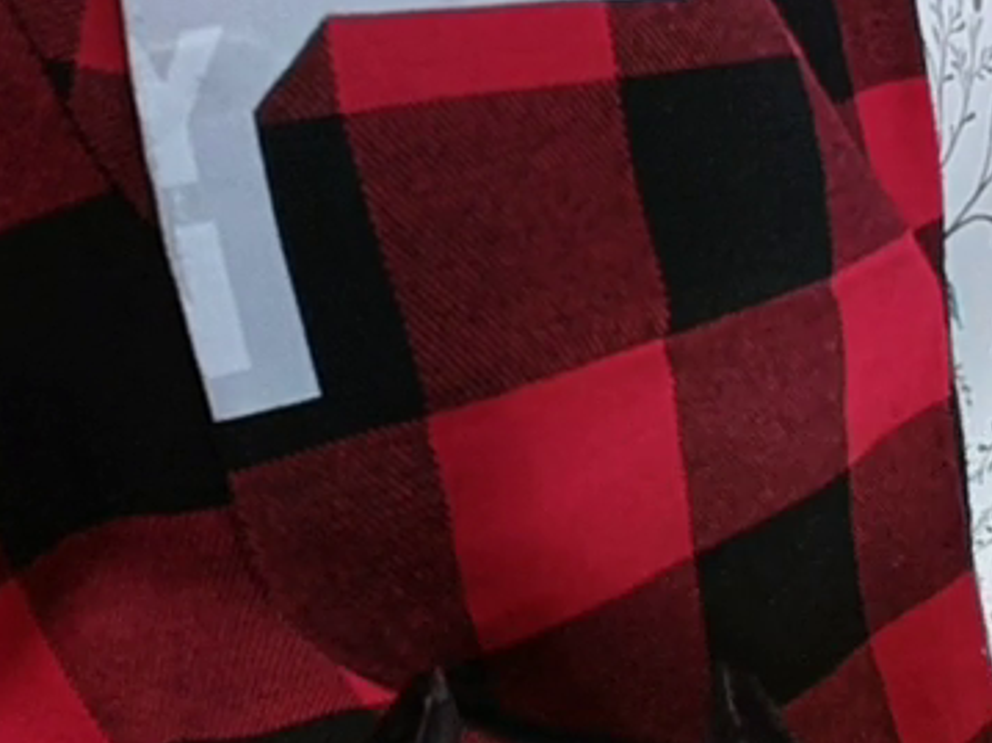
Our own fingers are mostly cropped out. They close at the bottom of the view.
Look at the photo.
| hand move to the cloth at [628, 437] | right by 6mm, up by 5mm, forward by 43mm |
